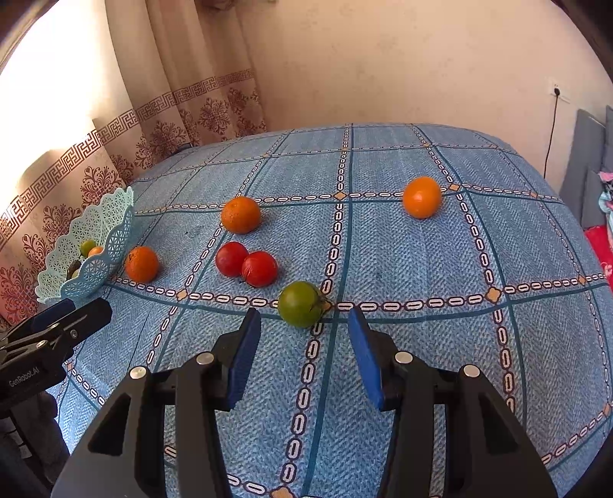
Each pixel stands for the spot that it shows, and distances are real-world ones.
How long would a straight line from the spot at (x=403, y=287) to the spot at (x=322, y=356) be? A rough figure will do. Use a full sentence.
A string stretched from the spot at (x=403, y=287) to the spot at (x=322, y=356) would measure 7 centimetres.
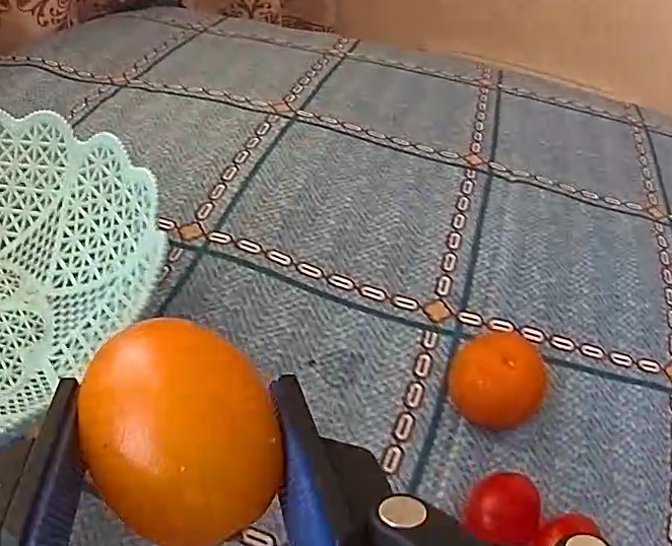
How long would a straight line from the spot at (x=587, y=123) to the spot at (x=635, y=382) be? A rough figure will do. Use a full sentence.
A string stretched from the spot at (x=587, y=123) to the spot at (x=635, y=382) would measure 24 centimetres.
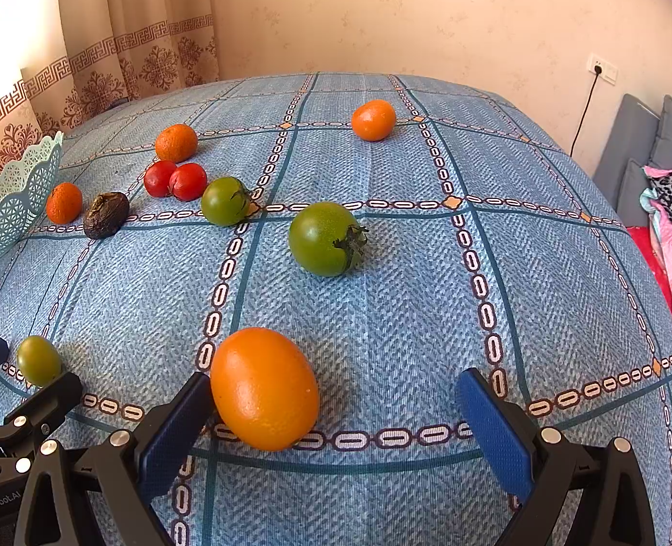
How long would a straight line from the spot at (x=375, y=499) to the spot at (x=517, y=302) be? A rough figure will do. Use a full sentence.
A string stretched from the spot at (x=375, y=499) to the spot at (x=517, y=302) would measure 11 centimetres.
